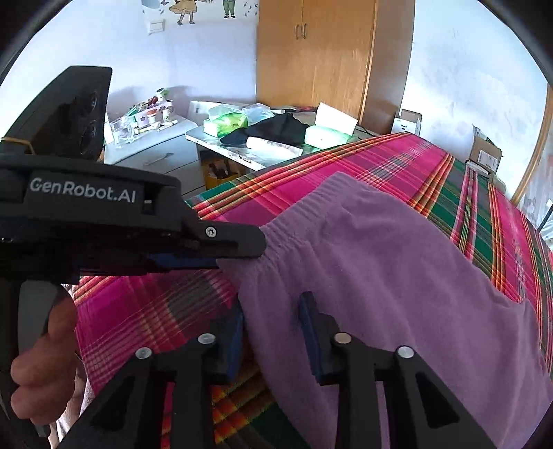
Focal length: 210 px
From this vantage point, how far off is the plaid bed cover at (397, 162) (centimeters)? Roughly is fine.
29 cm.

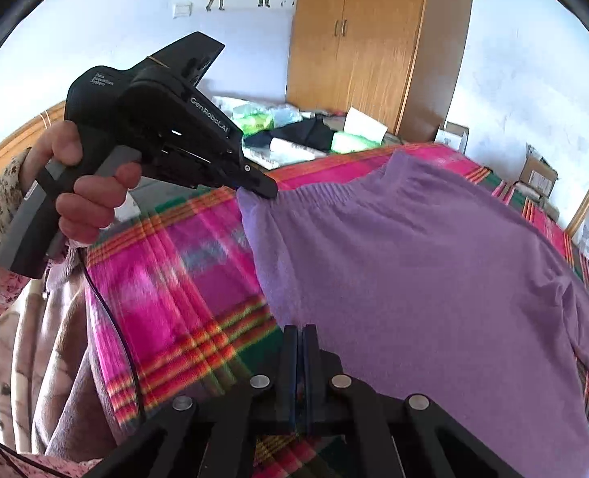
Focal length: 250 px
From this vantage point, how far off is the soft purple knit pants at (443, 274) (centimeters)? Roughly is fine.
18 cm.

